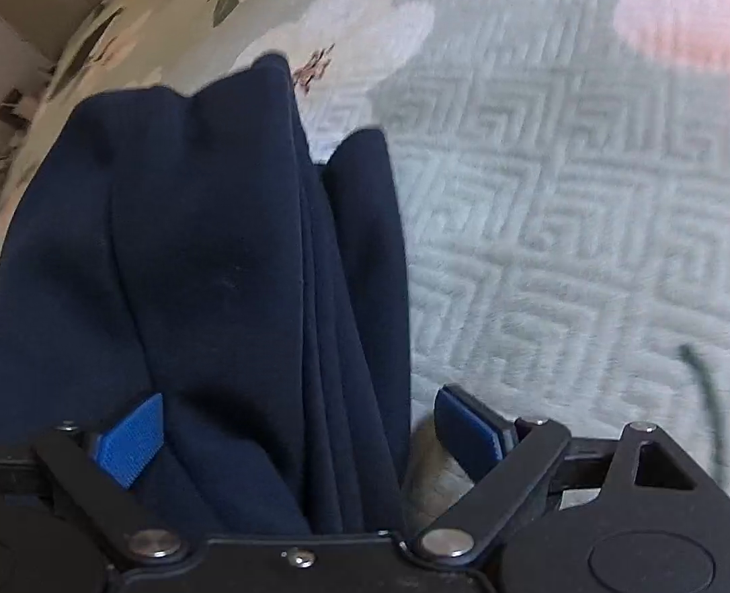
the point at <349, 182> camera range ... 20.0 centimetres
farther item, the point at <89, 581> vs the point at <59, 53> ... the point at <59, 53>
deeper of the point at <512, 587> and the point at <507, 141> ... the point at <507, 141>
